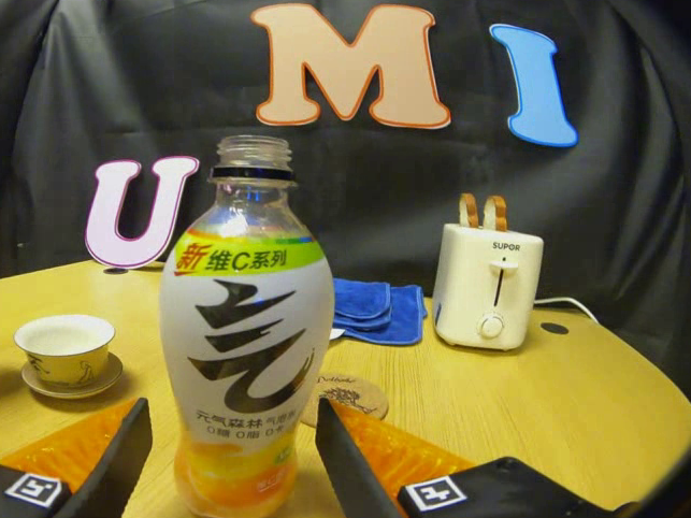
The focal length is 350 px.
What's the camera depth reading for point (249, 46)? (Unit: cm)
About 56 centimetres.
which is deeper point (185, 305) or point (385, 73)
Point (385, 73).
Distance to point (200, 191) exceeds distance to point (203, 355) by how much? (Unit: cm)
About 55 centimetres.
